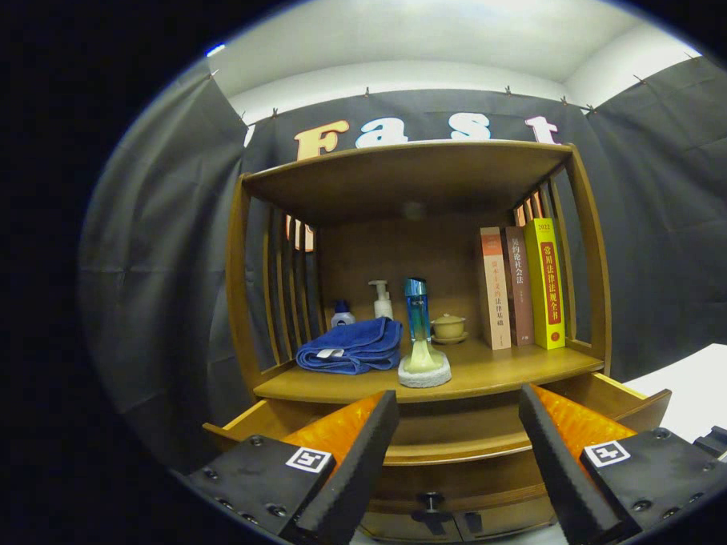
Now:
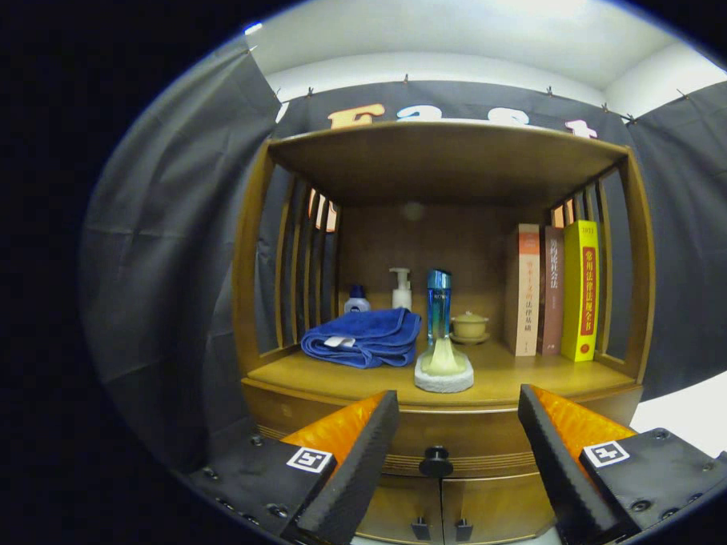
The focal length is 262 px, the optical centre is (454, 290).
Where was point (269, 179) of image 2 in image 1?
[247, 211]
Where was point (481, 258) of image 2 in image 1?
[452, 263]
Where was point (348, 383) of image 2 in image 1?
[342, 389]
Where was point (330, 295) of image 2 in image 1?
[316, 311]
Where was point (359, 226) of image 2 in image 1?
[336, 244]
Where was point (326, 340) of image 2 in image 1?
[318, 353]
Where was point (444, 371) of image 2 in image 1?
[423, 368]
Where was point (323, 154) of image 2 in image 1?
[294, 184]
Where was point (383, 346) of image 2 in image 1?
[369, 352]
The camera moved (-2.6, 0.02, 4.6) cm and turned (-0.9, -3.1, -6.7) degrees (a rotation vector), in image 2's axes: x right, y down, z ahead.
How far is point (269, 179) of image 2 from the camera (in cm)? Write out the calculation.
In image 1: (247, 211)
Lens distortion: too large to triangulate
Depth ≈ 31.8 cm
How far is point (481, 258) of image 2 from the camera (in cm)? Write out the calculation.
In image 1: (452, 263)
Lens distortion: small
Corrected for the turn = (452, 263) rotated by (0.9, 3.1, 6.7) degrees = (470, 260)
Parallax in x = 470 − 481 = -11 px
Pixels from centre = 470 − 454 = 16 px
Depth = (focal length × move right − pixels from centre × move ahead) ÷ parallax = (262 × (-2.6) − 16 × 4.6) ÷ (-11) = (-681.2 − 73.6) ÷ (-11) = -754.8 ÷ (-11) = 68.6 cm
